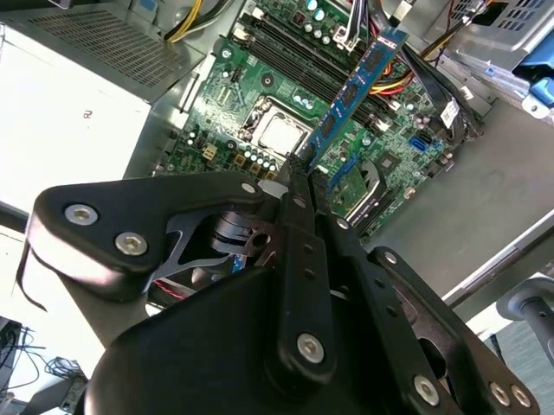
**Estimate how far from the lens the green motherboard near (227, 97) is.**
324mm

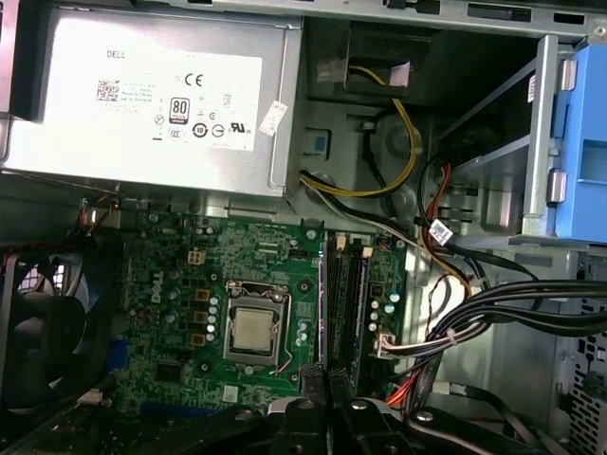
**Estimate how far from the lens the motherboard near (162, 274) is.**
311mm

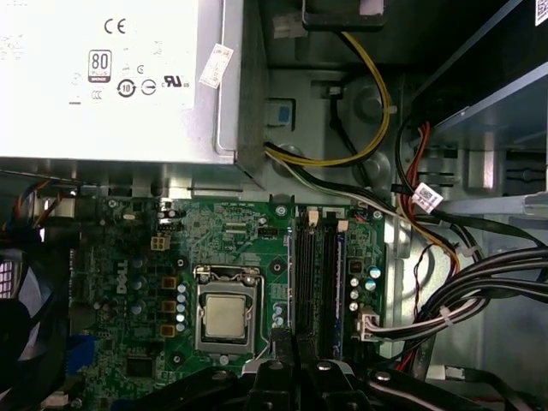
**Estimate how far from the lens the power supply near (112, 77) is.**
122mm

